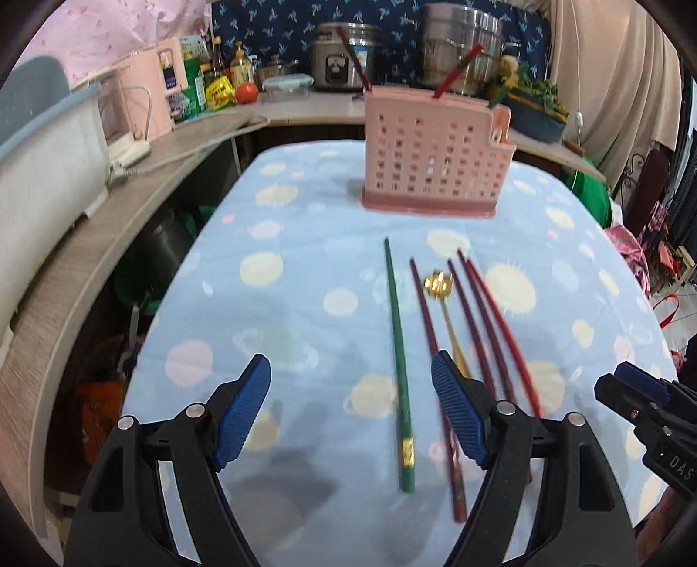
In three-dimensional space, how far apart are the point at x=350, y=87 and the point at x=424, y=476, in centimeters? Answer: 92.7 cm.
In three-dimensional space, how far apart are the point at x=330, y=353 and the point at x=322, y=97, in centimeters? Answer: 76.9 cm.
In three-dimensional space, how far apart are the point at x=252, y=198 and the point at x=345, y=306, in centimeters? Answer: 22.7 cm.
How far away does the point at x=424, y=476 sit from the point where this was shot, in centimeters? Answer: 14.0 cm.
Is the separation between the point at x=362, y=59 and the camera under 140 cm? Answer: Yes.
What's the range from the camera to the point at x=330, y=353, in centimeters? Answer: 20.2 cm.
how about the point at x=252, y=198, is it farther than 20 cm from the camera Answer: Yes.
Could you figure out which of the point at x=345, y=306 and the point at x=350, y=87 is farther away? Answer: The point at x=350, y=87.
